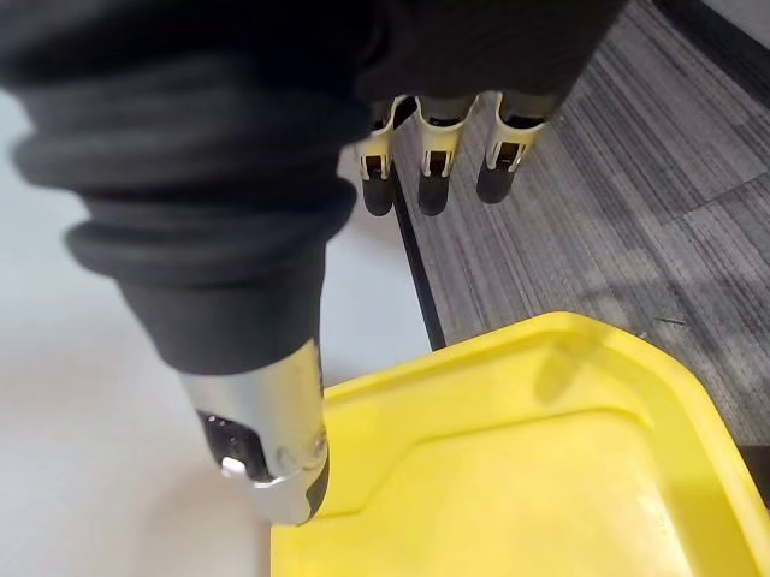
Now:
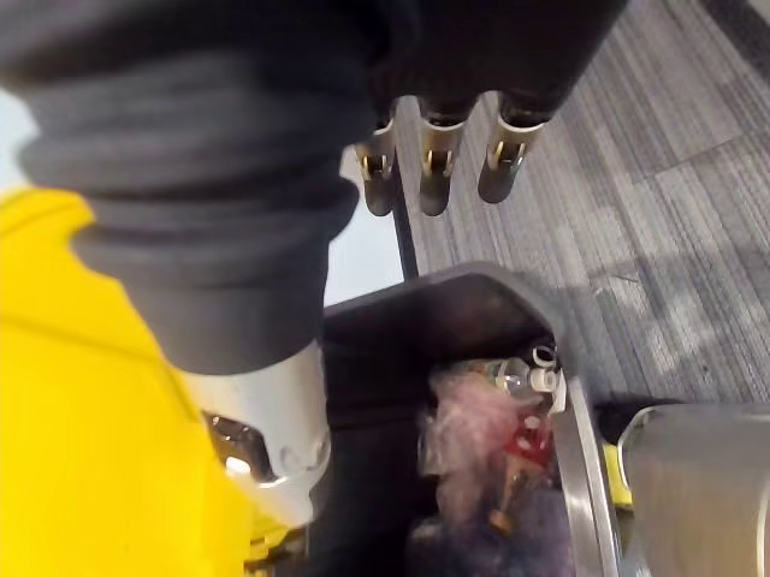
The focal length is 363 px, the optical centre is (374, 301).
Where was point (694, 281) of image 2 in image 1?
[745, 320]
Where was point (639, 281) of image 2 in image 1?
[685, 323]
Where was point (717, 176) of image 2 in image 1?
[749, 212]
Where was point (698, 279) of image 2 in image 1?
[749, 318]
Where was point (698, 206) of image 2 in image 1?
[734, 243]
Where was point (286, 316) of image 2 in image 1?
on the gripper
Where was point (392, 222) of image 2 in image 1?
[410, 274]
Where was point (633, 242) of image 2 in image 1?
[671, 282]
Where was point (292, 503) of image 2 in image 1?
on the gripper
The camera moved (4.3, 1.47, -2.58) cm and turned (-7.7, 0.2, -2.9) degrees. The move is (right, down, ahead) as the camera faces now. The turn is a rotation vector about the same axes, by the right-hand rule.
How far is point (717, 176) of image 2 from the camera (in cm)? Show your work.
In image 1: (749, 212)
Lens distortion: too large to triangulate
Depth by eye: about 49.5 cm
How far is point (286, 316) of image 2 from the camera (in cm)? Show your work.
In image 1: it moves with the camera, so can't triangulate
Depth by eye: about 6.0 cm
